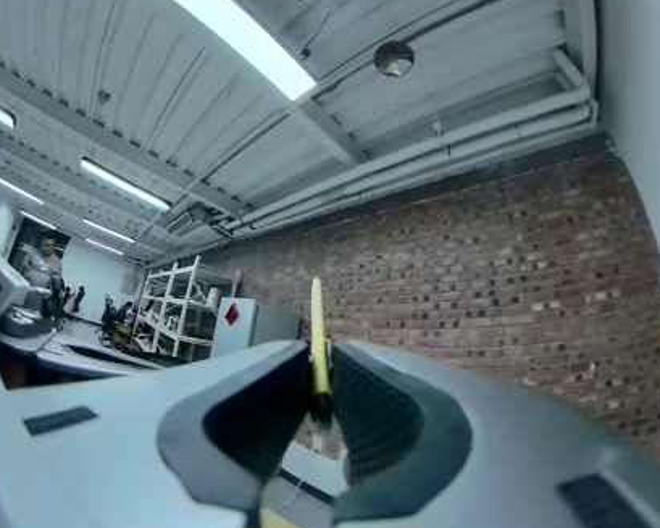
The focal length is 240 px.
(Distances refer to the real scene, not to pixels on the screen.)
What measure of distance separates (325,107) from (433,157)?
87.1cm

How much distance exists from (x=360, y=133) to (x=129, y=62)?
1.934 meters

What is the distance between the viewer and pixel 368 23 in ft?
3.071

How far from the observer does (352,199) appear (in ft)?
6.847

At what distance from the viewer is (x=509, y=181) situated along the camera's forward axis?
4.535 ft

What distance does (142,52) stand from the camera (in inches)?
41.35

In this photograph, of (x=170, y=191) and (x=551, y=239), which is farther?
(x=170, y=191)

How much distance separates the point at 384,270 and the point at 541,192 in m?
1.208

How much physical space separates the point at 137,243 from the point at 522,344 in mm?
5692

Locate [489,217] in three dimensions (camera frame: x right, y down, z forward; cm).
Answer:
(105.8, -27.6, 143.3)

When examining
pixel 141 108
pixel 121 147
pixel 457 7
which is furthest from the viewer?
pixel 121 147

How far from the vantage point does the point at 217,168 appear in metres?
2.389

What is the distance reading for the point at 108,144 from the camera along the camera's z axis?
177.9 cm

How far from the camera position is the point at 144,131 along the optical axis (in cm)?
182.4

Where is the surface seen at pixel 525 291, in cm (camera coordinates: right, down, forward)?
(111.2, 19.6, 121.0)

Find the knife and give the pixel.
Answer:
(315,344)

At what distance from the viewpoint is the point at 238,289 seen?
9.996 ft

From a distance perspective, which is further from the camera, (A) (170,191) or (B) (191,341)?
(A) (170,191)
